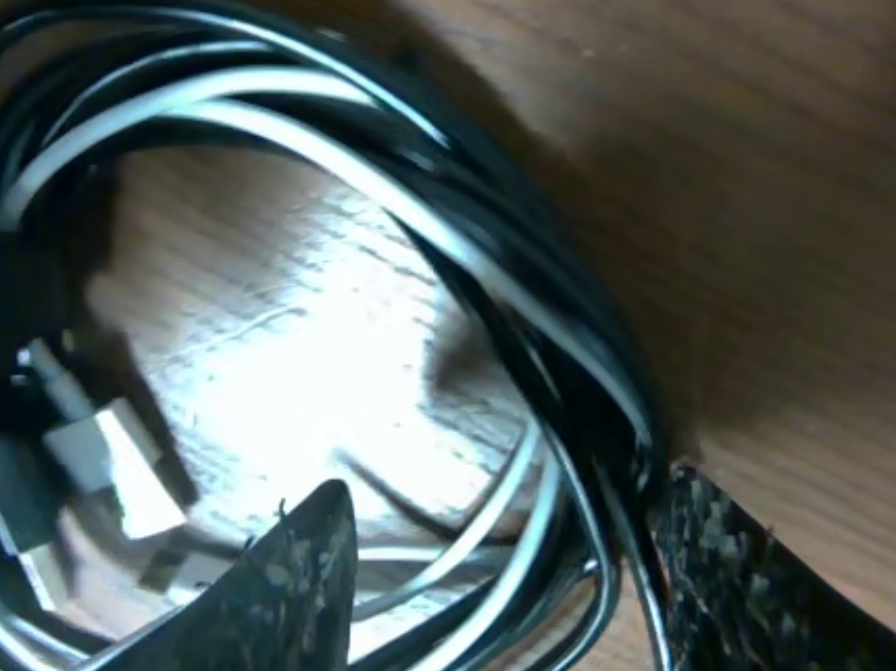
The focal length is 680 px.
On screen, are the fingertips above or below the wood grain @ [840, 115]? Below.
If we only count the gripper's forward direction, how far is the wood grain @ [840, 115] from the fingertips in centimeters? 2.5 cm.
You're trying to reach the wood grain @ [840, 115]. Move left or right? Right.
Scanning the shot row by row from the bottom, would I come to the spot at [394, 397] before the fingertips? No.
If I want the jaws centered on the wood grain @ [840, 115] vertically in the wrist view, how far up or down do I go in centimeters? Up by 5.6 cm.
